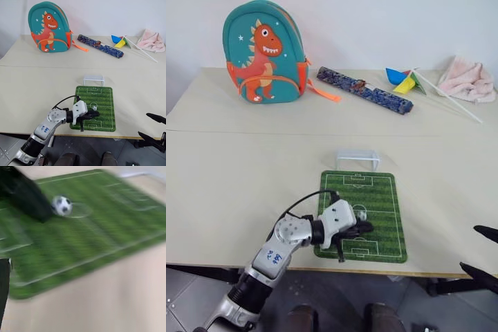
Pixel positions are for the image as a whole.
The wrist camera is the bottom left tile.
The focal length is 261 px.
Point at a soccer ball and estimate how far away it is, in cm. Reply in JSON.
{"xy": [61, 206], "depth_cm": 28.1}
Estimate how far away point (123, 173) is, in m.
0.414
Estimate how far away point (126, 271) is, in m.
0.229
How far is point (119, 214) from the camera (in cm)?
30.7
